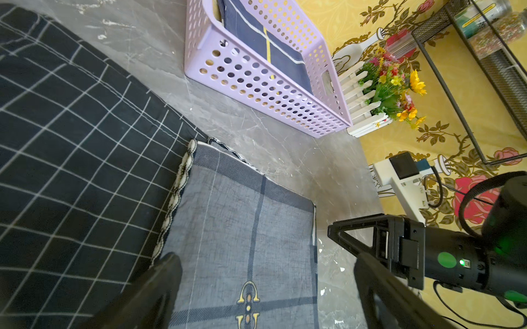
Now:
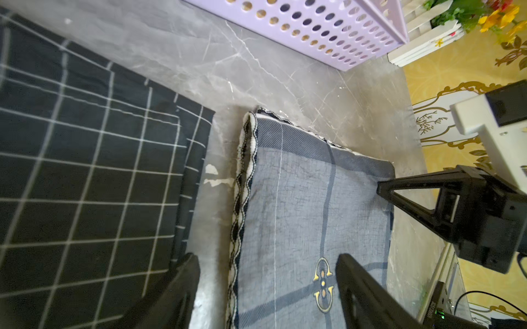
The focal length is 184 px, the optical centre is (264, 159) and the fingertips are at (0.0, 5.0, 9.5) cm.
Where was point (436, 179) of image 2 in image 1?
[371, 219]
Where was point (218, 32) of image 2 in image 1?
[248, 114]
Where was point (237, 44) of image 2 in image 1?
[256, 120]
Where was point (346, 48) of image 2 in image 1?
[316, 125]
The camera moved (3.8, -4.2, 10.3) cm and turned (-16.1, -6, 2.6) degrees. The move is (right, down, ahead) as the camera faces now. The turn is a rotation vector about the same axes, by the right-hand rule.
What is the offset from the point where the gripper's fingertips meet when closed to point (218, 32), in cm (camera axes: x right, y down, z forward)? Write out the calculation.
In image 1: (248, 114)
Lens distortion: small
With the camera's turn undone = (248, 114) rotated by (16.1, 6, -2.6) degrees = (263, 54)
Disparity in x = 263 - 218 = 45 px
Pixels from centre = 263 - 264 = -1 px
Depth = (focal length · move right - pixels from centre · move ahead) / disparity = (184 · 3.8 - (-1) · 10.3) / 45 = (699.2 - (-10.3)) / 45 = 709.5 / 45 = 15.8 cm
Right of the camera ≈ -4.0 cm
Down from the camera ≈ -10.3 cm
From the fingertips = (right, down, depth) - fingertips = (-4.0, -10.3, 15.8) - (0.0, 5.0, 9.5) = (-4.0, -15.3, 6.3) cm
Between the fingers? no
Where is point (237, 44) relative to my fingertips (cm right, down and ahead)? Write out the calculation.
In image 1: (256, 120)
Lens distortion: small
With the camera's turn undone = (256, 120) rotated by (16.1, 6, -2.6) degrees = (272, 61)
Disparity in x = 272 - 237 = 35 px
Pixels from centre = 272 - 264 = 8 px
Depth = (focal length · move right - pixels from centre · move ahead) / disparity = (184 · 3.8 - 8 · 10.3) / 35 = (699.2 - 82.4) / 35 = 616.8 / 35 = 17.6 cm
Right of the camera ≈ -2.7 cm
Down from the camera ≈ -10.3 cm
From the fingertips = (right, down, depth) - fingertips = (-2.7, -10.3, 17.6) - (0.0, 5.0, 9.5) = (-2.7, -15.3, 8.1) cm
Between the fingers? no
